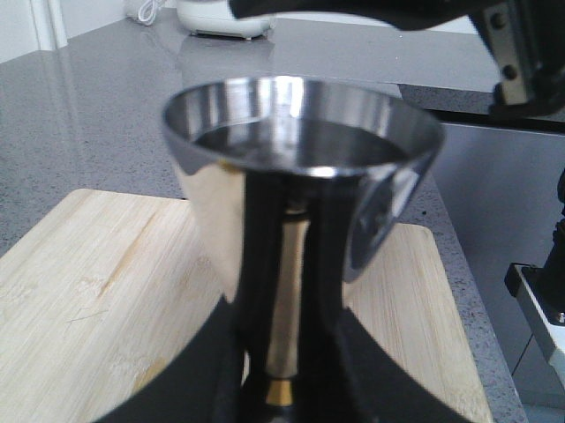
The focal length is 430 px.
Point <157, 237> or point <219, 288>: which one is farther away from the camera? Answer: point <157, 237>
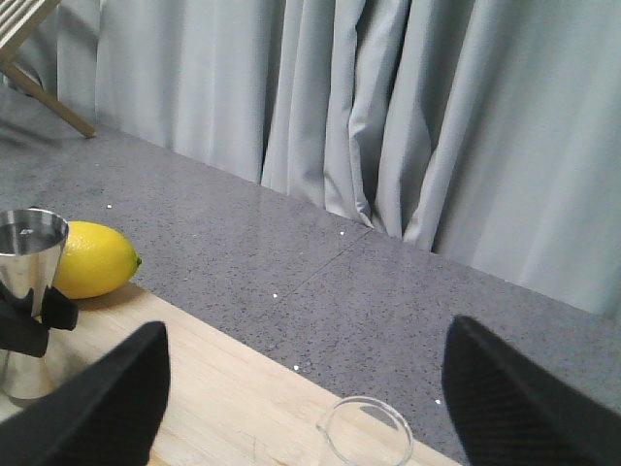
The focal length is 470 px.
Point <384, 46> or point <301, 186>: which one is farther away from the camera? Answer: point <301, 186>
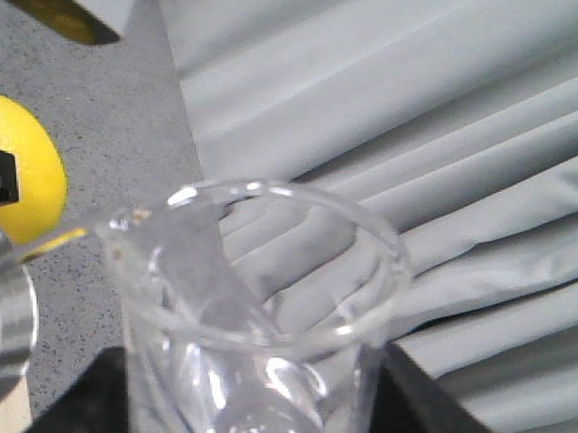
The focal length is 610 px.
Point <268, 124> or point <32, 182>: which one is farther away from the camera? Answer: point <268, 124>
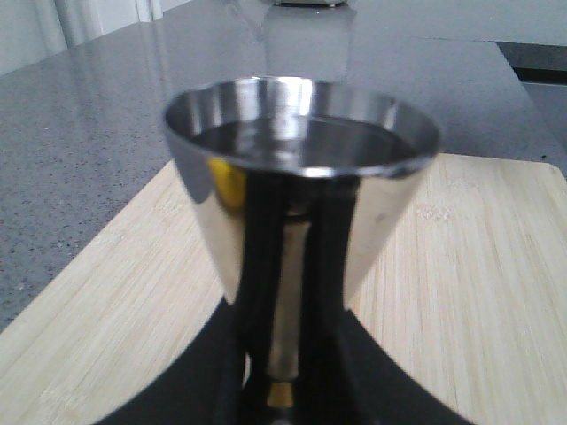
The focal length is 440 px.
Point <356, 232> or point <406, 109>: which one is farther away from the camera? Answer: point <406, 109>
